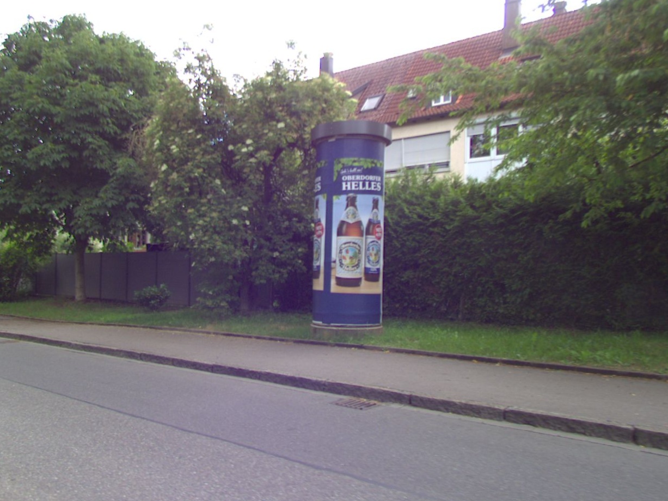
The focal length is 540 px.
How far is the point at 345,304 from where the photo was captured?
10.4 meters

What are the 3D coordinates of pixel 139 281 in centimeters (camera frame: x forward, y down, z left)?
(1960, 114, 731)

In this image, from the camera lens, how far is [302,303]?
50.5 ft

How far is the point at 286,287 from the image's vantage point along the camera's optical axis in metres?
15.4

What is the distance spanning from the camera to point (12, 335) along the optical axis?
491 inches

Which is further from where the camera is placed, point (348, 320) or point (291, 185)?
point (291, 185)

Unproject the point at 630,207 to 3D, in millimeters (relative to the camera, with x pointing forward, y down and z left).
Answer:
(10627, -744, -5271)

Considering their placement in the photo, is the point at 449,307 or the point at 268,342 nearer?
the point at 268,342

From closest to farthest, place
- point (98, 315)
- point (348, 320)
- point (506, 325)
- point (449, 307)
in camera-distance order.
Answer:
point (348, 320) < point (506, 325) < point (449, 307) < point (98, 315)

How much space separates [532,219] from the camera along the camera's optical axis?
11700mm

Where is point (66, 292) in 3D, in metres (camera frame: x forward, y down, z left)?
(22.44, 1.78, 11.66)

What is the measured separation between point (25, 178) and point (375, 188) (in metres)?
14.0

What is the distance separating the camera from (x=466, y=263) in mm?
12432

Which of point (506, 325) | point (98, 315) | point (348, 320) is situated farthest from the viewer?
point (98, 315)

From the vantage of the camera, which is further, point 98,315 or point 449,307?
point 98,315

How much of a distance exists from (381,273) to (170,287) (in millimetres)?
10199

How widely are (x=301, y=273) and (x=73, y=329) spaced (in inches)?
258

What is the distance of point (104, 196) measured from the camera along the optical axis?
49.8ft

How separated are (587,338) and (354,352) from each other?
4.07 meters

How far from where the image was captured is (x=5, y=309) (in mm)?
19928

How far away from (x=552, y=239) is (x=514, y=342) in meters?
3.14

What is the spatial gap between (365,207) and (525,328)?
4.28 metres

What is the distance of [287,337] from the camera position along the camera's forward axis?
10.9 m
